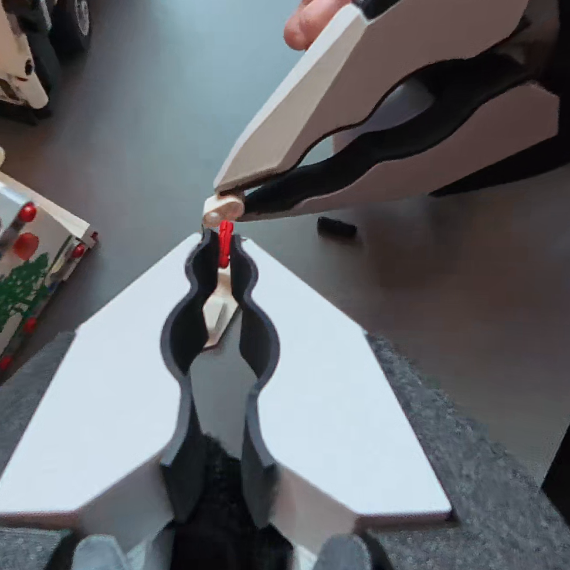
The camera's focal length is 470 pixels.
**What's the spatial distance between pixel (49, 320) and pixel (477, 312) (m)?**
~0.172 metres.

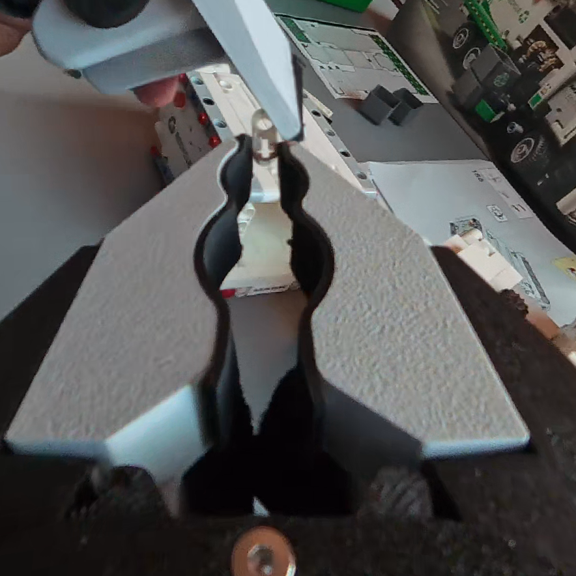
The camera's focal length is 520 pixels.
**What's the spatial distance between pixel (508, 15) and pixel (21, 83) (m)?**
~0.396 metres.

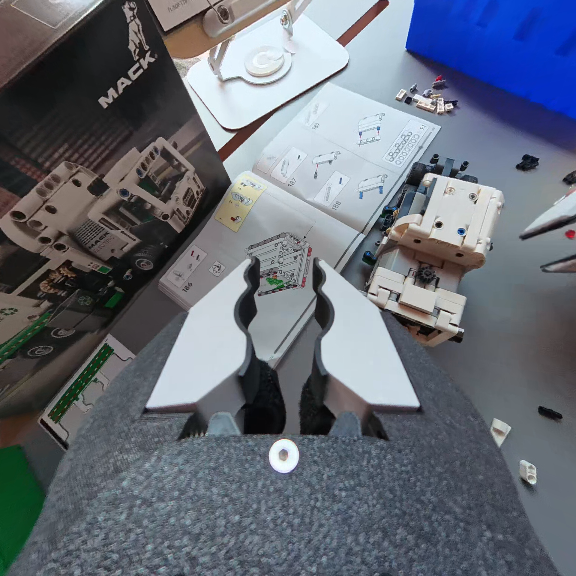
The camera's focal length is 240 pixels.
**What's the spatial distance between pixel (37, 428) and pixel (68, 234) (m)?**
~0.237 metres.

